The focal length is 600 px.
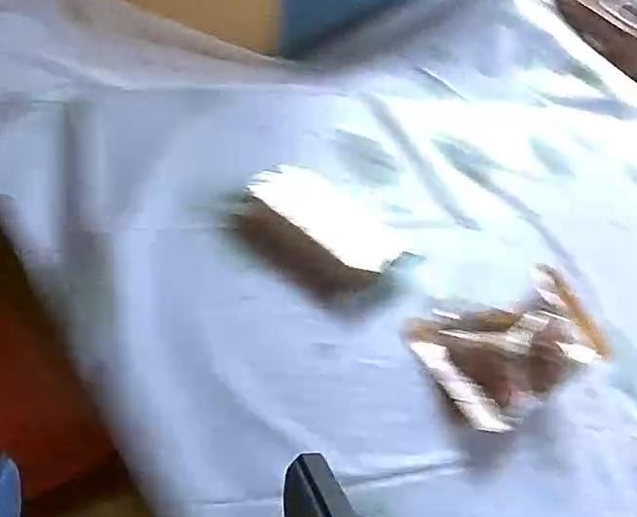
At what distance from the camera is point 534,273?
0.387 meters

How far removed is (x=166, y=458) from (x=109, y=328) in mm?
75

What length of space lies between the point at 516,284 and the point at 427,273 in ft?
0.214

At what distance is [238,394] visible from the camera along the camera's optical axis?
0.264 m

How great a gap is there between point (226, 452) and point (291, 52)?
2.876 ft

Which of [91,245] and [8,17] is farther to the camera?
[8,17]

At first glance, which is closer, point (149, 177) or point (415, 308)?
point (415, 308)

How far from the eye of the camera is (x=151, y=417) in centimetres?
24.3

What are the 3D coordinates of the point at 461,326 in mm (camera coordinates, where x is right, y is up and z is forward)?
(79, -35, 319)

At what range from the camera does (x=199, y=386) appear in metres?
0.262

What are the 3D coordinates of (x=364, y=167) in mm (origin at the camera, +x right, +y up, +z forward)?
(35, 65, 430)

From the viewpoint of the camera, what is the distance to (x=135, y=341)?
270 mm

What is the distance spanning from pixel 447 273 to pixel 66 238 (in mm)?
228

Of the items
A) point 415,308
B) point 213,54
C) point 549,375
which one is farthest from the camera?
point 213,54

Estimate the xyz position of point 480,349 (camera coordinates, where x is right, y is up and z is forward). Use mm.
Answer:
(84, -44, 297)

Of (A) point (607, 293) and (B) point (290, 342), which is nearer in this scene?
(B) point (290, 342)

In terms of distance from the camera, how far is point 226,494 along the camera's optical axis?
0.226 m

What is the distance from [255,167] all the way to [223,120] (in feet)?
0.206

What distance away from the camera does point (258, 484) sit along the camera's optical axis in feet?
0.764

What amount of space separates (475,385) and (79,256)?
222mm

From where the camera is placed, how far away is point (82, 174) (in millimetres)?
359

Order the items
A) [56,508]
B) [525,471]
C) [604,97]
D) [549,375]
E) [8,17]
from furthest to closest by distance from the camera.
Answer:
[604,97] → [8,17] → [549,375] → [525,471] → [56,508]

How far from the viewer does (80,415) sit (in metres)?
0.216
